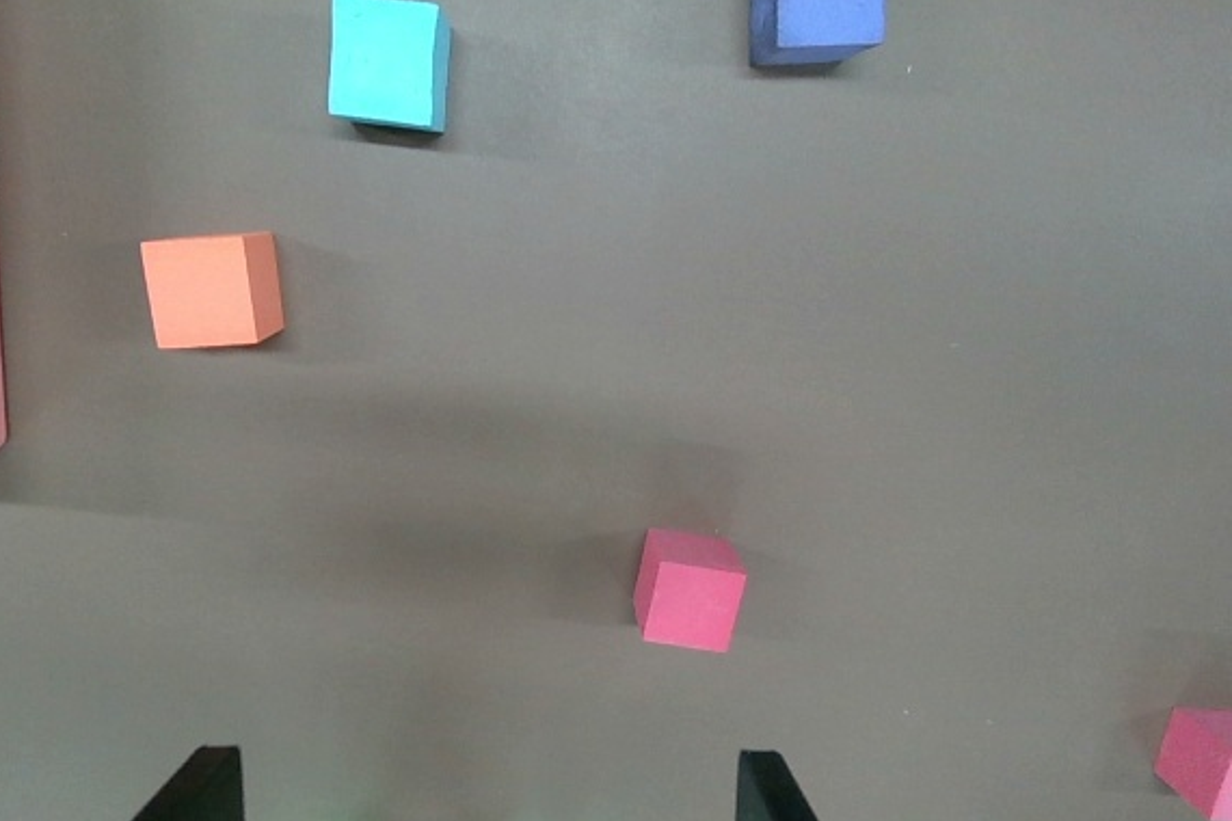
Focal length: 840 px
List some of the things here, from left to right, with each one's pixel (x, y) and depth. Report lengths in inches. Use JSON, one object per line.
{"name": "orange cube", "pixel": [202, 290], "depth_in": 19.0}
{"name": "pink cube", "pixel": [688, 590], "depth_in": 21.5}

